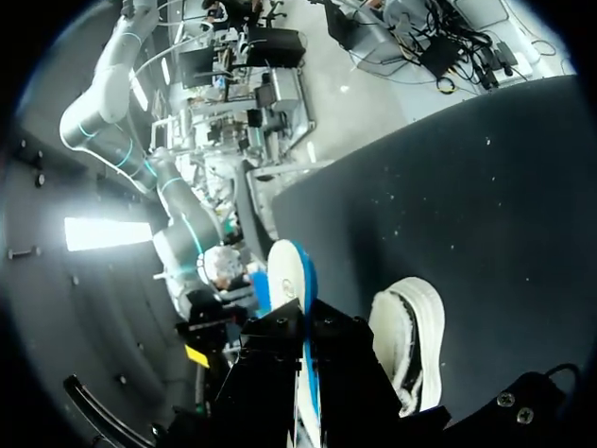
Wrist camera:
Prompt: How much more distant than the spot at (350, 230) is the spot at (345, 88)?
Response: 0.828m, approximately.

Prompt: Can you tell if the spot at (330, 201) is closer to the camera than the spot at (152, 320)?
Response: yes

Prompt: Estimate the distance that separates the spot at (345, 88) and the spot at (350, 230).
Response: approx 1.283m

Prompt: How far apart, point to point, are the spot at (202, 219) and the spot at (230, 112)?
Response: roughly 1.832m

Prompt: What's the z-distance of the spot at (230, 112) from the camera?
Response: The spot at (230, 112) sits about 1.760m away.

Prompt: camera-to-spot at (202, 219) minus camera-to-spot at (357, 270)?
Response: The spot at (202, 219) sits 0.124m further back.

